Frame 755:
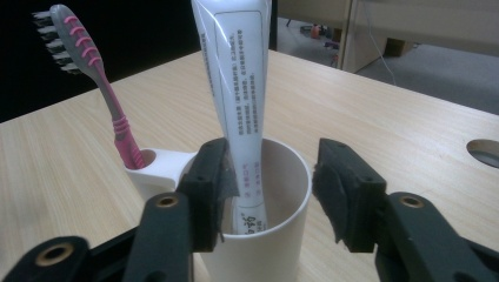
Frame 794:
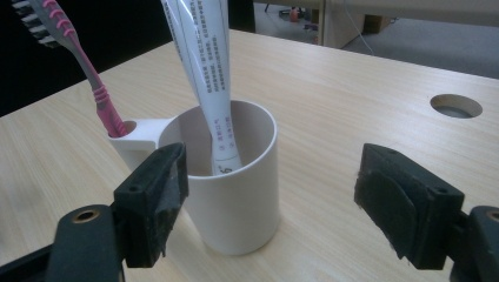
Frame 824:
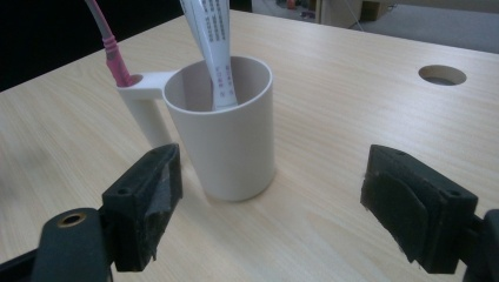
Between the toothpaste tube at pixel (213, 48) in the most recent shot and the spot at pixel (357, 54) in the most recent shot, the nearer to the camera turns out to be the toothpaste tube at pixel (213, 48) in the most recent shot.
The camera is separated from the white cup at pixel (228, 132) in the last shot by 160 mm.
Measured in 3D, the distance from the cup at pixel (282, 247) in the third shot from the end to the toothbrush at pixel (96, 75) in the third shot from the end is 119 mm.
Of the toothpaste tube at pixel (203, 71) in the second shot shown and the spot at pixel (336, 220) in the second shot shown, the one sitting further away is the spot at pixel (336, 220) in the second shot shown.
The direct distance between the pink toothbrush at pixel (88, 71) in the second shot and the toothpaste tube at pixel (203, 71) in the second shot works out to 64 mm.
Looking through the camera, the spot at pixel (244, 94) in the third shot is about 215 mm away.
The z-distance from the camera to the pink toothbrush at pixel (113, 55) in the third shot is 171 mm.
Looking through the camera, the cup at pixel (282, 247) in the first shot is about 113 mm away.
